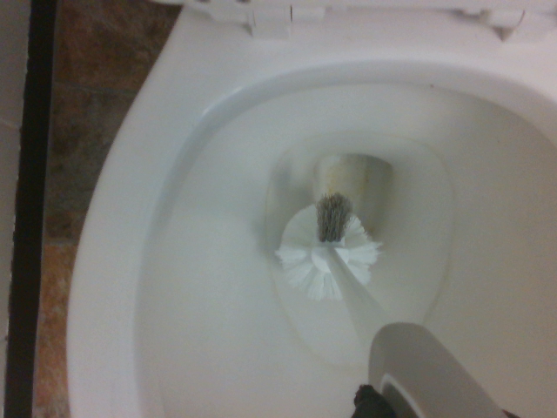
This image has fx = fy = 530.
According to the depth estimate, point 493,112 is 358 mm from the camera.
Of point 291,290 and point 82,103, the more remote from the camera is point 82,103.
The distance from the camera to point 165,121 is 296 mm.
